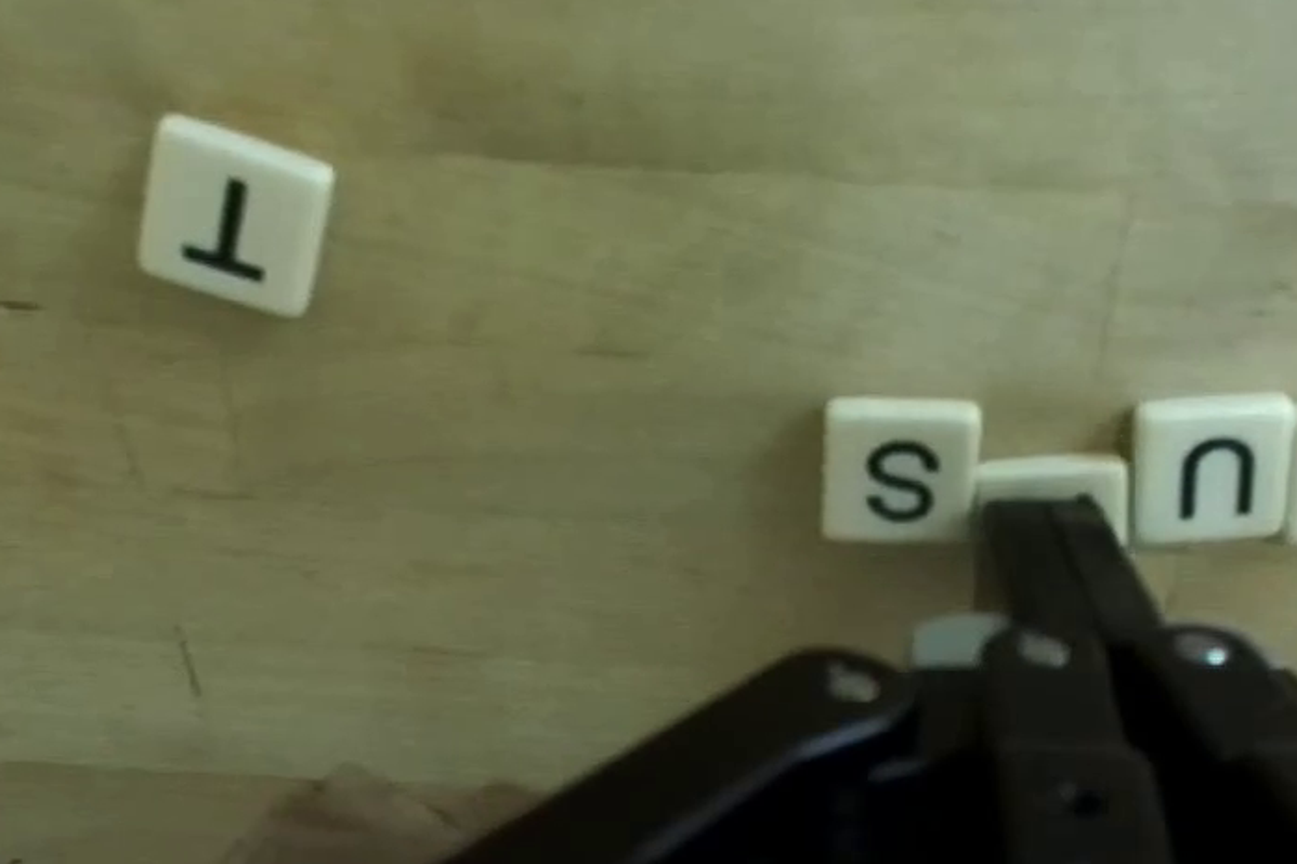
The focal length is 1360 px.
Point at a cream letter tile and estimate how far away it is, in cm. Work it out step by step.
Location: (1071, 474)
Endpoints: (983, 462), (1128, 502)
Size in the image = √((1128 − 983)² + (502 − 462)²) = 150 px
Real size ≈ 1.9 cm
Depth = focal length × real size ÷ size in the image = 1360 × 1.9 ÷ 150 = 17.2 cm
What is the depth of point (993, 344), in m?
0.163
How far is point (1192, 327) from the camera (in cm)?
16.2
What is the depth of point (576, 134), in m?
0.151
